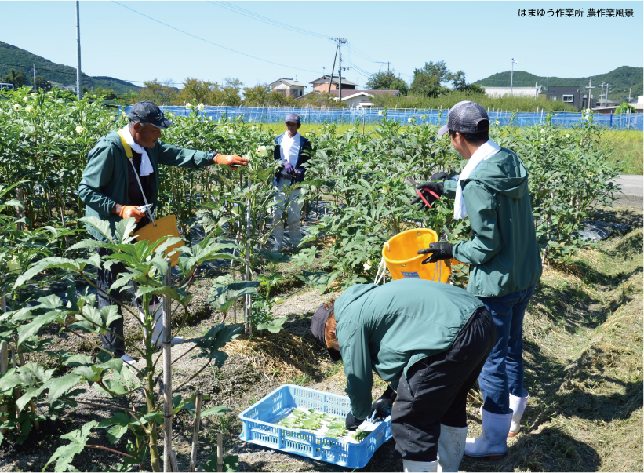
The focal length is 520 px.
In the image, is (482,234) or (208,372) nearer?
(482,234)

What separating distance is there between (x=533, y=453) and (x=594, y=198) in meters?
4.76

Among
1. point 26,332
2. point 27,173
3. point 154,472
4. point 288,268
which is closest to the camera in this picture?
point 26,332

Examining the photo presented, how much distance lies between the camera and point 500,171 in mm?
2268

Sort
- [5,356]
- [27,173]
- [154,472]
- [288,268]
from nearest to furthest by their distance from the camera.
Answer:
[154,472]
[5,356]
[27,173]
[288,268]

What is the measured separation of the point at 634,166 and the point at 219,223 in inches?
627

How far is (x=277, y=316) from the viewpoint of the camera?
4.04m

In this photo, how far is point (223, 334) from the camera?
1746 millimetres

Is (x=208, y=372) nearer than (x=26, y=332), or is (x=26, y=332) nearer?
(x=26, y=332)

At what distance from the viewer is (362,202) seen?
411 cm

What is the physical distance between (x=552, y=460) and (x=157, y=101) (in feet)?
139

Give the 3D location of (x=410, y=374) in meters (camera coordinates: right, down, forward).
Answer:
(0.34, 0.52, 1.97)

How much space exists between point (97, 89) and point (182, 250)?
6388mm

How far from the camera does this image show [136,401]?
9.86 feet

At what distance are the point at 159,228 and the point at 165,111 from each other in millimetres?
3908

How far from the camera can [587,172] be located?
6.09 metres

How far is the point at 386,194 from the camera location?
148 inches

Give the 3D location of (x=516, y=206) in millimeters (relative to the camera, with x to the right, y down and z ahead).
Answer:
(887, -136, 2367)

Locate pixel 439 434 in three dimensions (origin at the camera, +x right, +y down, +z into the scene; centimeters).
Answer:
(47, 79, 208)

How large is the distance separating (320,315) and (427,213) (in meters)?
1.54

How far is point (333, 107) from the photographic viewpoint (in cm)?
4306

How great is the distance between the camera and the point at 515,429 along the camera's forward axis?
2945 mm

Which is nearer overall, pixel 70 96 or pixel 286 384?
pixel 286 384
